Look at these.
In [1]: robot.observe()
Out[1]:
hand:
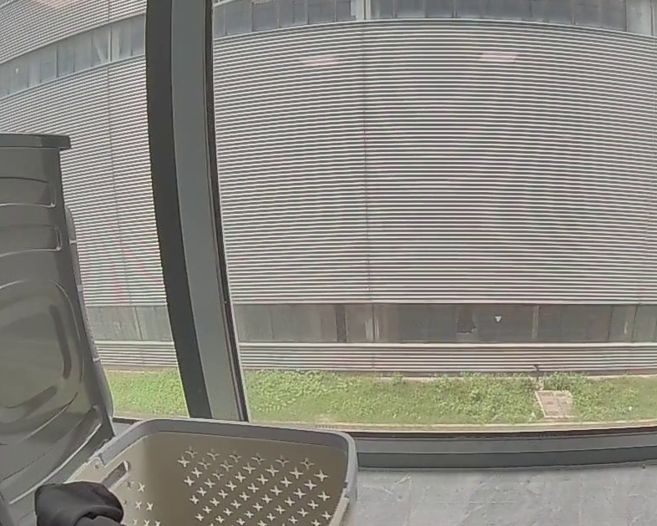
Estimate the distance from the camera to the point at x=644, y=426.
That's 93.4 centimeters.
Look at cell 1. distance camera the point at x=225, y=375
That's 108.8 centimeters.
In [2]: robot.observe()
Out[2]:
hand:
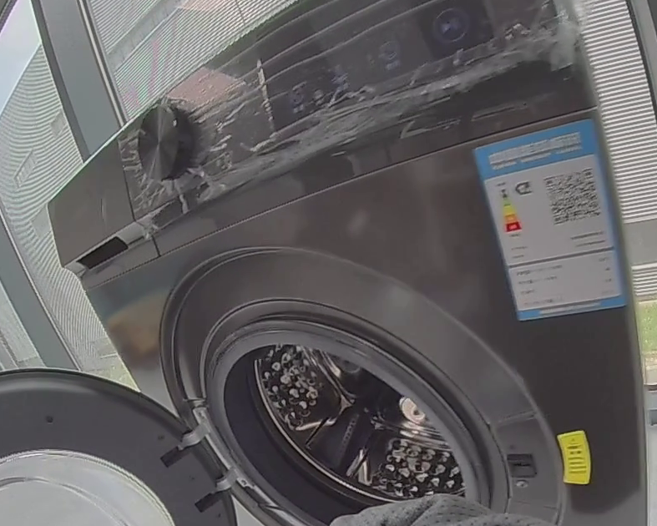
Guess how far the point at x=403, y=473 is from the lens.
It's about 56.4 centimeters away.
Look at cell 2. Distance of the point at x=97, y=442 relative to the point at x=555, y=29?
It's about 55.5 centimeters.
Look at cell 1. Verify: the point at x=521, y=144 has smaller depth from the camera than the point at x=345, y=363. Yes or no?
yes
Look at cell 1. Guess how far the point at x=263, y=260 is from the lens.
It's about 106.4 centimeters away.
